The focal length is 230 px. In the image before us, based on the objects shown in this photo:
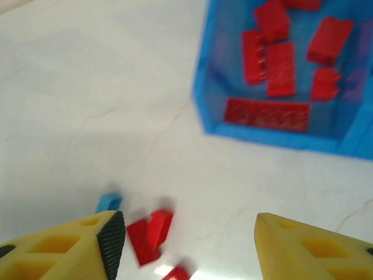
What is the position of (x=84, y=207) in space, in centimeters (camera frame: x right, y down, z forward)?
(-18.7, 12.4, 42.4)

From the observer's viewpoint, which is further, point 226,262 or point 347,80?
point 226,262

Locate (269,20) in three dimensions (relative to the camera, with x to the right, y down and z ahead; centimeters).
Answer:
(10.3, -14.7, 27.8)

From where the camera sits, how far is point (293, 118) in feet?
0.886

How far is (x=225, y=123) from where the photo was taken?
29.9cm

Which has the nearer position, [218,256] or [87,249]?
[87,249]

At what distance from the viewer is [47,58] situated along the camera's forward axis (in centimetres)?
50.5

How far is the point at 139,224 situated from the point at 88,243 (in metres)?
0.303

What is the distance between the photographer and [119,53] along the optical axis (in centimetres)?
41.7

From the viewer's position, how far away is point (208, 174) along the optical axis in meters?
0.331

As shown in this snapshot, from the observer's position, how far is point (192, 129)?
1.138ft

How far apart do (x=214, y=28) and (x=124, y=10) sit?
0.271 meters

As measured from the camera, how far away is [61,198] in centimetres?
45.2

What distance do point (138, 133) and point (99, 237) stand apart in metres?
0.323

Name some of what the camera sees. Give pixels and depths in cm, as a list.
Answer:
- blue bin [201, 88]: 22.7 cm

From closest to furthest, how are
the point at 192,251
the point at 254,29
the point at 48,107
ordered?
the point at 254,29, the point at 192,251, the point at 48,107

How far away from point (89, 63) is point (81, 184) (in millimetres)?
236

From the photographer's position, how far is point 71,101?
461 mm
